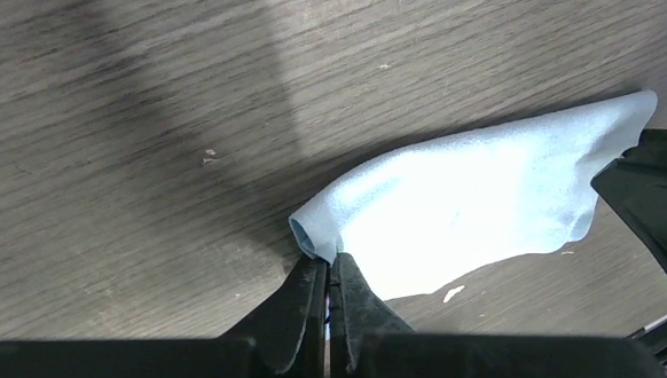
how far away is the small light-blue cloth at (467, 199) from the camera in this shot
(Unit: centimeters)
Approximately 16.1cm.
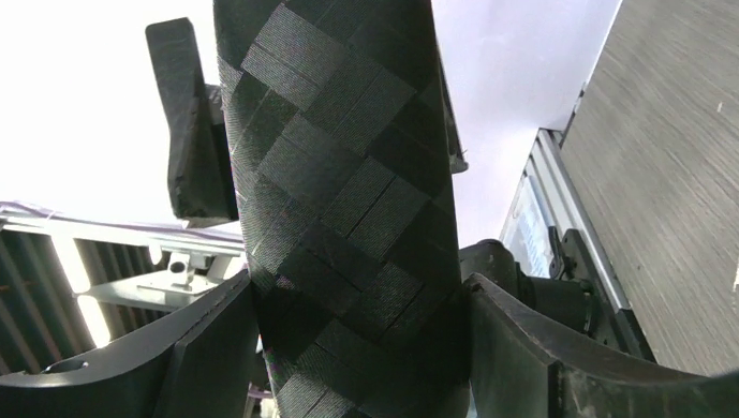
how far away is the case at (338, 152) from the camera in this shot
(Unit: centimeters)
Approximately 11.9cm.
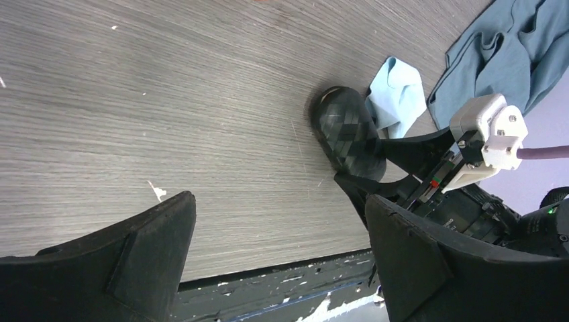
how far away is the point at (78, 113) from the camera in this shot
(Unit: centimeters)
Approximately 19.2cm.
